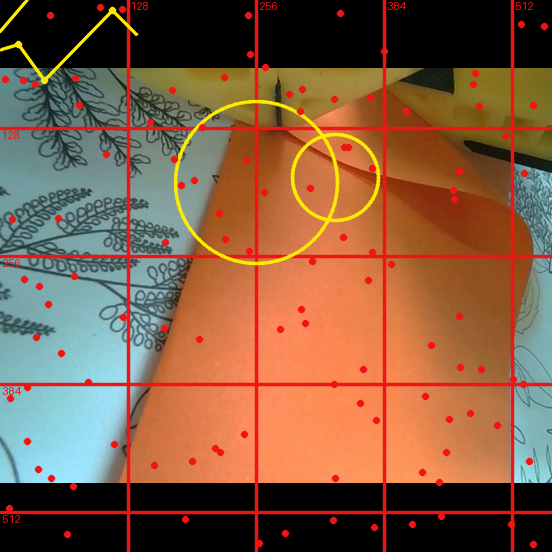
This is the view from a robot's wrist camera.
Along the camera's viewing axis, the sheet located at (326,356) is 83 mm out.
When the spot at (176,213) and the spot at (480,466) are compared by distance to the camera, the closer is the spot at (176,213).
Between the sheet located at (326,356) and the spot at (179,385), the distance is 30 mm.
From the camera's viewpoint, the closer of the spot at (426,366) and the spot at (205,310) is the spot at (205,310).
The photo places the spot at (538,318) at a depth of 129 mm.
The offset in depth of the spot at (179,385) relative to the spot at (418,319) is -31 mm.
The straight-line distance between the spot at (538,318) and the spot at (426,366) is 60 mm.
